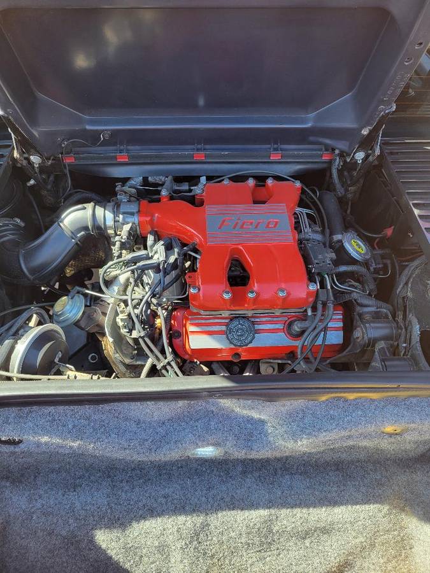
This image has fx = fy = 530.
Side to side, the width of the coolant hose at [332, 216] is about 4 centimeters.
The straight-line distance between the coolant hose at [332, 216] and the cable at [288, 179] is 14 centimeters.
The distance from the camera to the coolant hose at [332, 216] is 132 centimeters.
